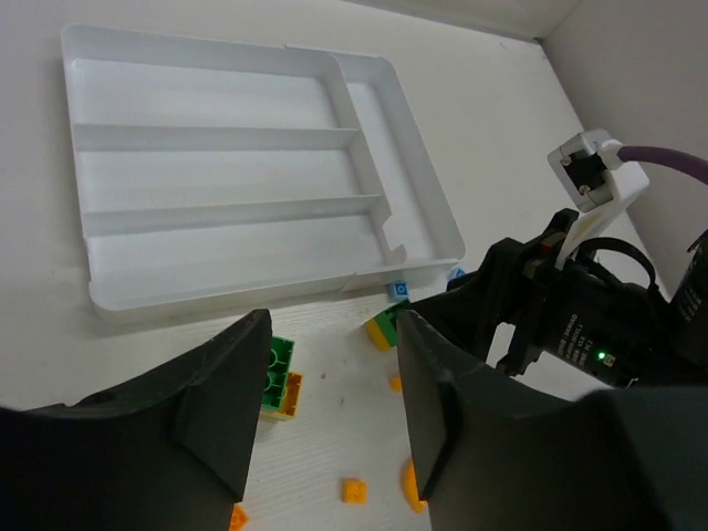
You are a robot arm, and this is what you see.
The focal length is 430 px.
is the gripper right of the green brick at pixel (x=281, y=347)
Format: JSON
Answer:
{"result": true}
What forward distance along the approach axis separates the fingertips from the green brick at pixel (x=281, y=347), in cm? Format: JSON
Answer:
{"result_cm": 6.5}
